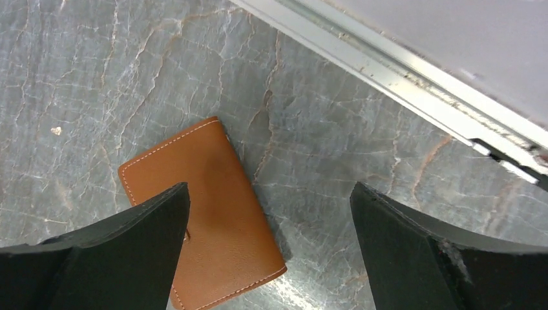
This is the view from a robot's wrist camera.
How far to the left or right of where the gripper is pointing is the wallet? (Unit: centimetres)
left: 2.3 cm
